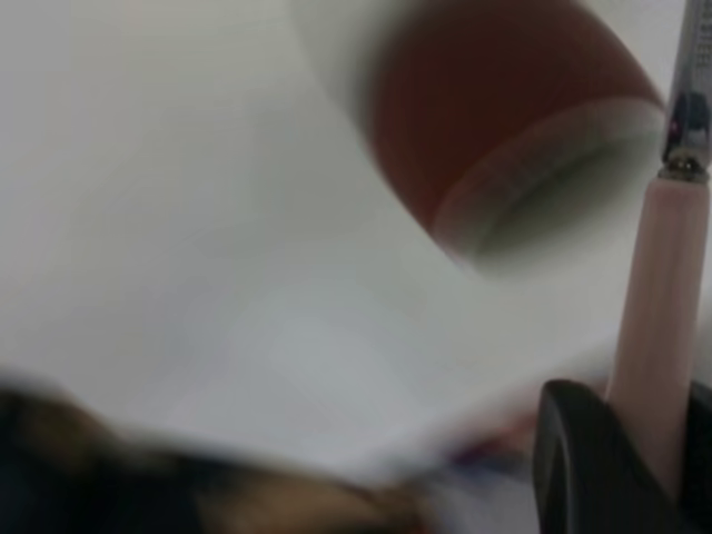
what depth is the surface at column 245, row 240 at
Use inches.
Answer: 12.4 inches.
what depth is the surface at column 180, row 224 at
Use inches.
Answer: 11.5 inches.
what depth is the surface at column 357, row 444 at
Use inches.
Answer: 22.3 inches.
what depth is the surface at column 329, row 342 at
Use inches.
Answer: 16.5 inches.
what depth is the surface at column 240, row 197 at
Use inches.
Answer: 11.5 inches.
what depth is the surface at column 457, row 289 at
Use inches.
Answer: 16.9 inches.
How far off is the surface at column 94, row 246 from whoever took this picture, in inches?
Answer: It's roughly 11.1 inches from the lens.
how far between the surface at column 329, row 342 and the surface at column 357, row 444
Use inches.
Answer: Somewhere around 7.0 inches.
